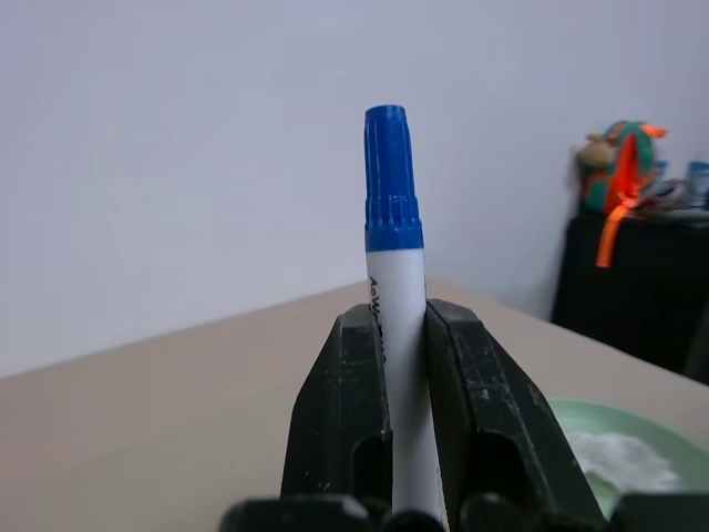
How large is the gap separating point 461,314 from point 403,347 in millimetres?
14

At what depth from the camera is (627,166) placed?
95.7 centimetres

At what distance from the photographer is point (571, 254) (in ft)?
3.54

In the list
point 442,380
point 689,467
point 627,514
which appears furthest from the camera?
point 689,467

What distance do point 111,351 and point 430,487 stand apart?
20.04 inches

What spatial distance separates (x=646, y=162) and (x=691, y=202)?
0.524 feet

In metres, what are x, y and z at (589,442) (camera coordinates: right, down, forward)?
(0.187, 0.139, 0.345)

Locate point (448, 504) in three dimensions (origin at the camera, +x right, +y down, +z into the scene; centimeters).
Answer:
(1.5, 3.8, 7.0)

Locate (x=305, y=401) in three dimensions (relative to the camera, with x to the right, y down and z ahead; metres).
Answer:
(-0.008, 0.020, 0.067)

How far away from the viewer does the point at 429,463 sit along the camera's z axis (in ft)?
0.30

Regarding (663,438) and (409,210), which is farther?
(663,438)

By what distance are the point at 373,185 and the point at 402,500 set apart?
0.226ft

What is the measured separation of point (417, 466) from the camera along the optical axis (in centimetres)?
9.3

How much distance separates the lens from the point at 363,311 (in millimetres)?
91

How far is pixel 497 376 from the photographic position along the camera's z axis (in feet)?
0.22

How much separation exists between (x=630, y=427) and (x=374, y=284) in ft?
1.21

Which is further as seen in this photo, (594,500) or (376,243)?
(376,243)

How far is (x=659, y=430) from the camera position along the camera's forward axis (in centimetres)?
35.1

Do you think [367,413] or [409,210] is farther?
[409,210]

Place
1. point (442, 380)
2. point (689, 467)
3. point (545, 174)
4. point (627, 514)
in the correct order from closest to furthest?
1. point (627, 514)
2. point (442, 380)
3. point (689, 467)
4. point (545, 174)

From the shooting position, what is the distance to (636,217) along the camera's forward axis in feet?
3.15

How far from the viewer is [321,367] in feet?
0.24

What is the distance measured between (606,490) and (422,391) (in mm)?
299
